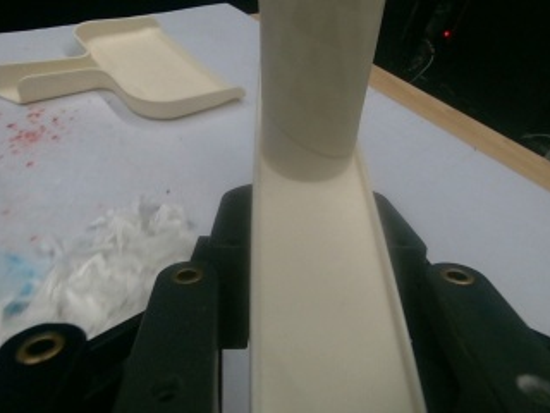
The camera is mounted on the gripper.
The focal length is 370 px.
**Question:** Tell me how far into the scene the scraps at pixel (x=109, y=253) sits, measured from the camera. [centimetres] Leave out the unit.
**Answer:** 21.4

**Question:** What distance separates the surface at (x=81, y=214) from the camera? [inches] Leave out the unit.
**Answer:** 9.1

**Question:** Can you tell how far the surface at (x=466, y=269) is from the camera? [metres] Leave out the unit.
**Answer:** 0.074

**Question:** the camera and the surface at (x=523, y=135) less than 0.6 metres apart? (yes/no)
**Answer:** No

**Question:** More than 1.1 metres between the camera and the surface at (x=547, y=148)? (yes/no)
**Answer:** Yes

